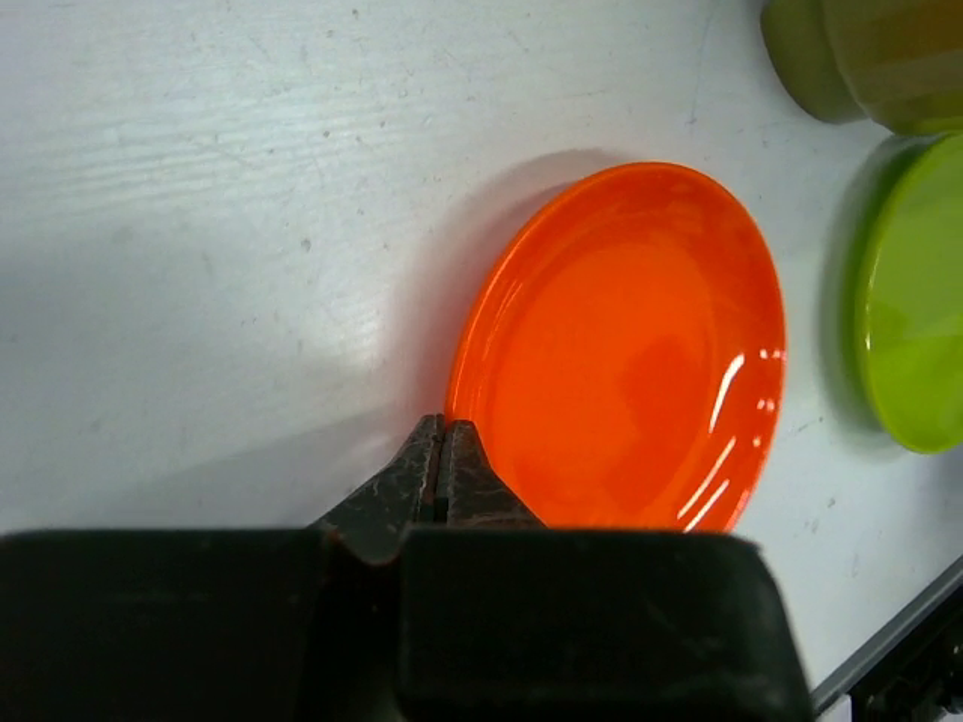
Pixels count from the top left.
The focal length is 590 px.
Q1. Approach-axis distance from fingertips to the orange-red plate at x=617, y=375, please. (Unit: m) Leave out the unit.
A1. 0.042

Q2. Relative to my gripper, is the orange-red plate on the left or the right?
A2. right

